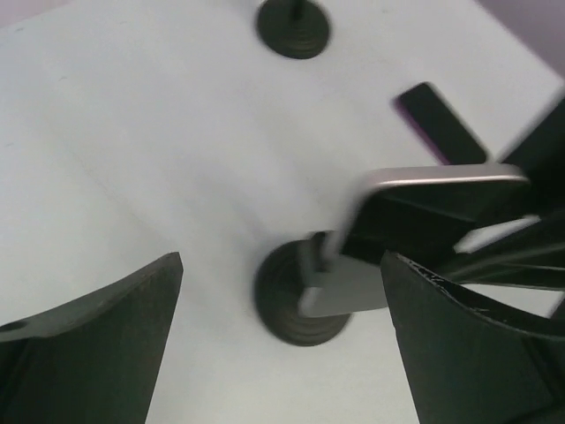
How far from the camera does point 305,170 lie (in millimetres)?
428

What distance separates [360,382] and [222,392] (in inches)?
5.51

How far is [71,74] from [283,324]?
393 millimetres

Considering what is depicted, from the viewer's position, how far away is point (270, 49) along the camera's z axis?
0.484m

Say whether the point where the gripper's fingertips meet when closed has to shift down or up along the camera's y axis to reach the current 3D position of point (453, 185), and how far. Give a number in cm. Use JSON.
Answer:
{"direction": "up", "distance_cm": 2.9}

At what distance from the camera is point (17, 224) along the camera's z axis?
1.155 ft

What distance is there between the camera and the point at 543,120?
16.3 cm

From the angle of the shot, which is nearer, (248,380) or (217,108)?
(248,380)

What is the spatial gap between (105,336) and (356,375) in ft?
1.058

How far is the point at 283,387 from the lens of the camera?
34.1cm

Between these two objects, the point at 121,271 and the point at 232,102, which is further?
the point at 232,102

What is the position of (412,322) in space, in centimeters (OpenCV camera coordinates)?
(4.2, 3.6, 11.3)

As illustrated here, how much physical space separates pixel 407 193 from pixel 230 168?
0.307 metres

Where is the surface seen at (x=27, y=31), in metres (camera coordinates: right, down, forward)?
(-0.324, -0.231, 0.431)

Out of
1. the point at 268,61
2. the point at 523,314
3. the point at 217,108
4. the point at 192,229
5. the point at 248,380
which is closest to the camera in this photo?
the point at 523,314

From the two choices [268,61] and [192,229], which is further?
[268,61]

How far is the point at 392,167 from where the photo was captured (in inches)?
17.76

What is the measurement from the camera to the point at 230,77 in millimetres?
458

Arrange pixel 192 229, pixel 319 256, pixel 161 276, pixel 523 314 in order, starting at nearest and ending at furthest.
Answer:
1. pixel 523 314
2. pixel 161 276
3. pixel 319 256
4. pixel 192 229

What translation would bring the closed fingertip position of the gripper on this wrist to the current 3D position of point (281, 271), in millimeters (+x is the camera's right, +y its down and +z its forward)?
(-3, 43, 217)

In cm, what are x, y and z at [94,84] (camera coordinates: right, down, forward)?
(-23.6, -16.1, 42.1)

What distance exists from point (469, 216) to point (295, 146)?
0.306m

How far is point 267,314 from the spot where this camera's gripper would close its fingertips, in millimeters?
222

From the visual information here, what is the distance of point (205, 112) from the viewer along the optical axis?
1.422ft

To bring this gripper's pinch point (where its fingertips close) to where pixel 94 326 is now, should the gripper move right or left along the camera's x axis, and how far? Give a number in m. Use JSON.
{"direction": "left", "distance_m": 0.045}

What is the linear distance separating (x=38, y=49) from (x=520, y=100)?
0.683m

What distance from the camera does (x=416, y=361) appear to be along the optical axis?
0.112 m
